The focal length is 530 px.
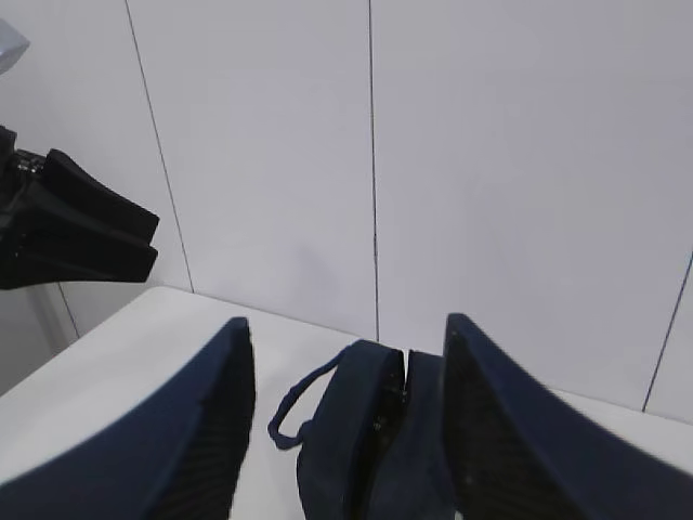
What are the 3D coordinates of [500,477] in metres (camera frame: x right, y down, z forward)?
(0.022, 0.035, 0.079)

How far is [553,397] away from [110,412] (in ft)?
2.755

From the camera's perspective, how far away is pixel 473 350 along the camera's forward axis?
0.098m

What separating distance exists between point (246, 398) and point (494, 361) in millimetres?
51

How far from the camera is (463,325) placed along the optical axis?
11.0 centimetres

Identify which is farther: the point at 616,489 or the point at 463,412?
the point at 463,412

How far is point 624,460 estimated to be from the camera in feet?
0.222

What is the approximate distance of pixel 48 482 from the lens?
2.49 inches

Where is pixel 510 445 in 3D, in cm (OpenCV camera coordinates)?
(2.3, 2.9, 7.5)

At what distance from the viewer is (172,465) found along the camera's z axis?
0.220 feet

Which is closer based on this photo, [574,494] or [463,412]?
[574,494]

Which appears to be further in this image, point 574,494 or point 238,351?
point 238,351

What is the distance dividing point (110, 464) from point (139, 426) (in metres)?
0.011

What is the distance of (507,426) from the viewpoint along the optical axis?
77mm

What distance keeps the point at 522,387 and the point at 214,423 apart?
0.051 metres

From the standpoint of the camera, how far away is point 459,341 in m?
0.103

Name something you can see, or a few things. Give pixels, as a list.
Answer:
- bag (363, 434)

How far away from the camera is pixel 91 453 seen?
0.233ft
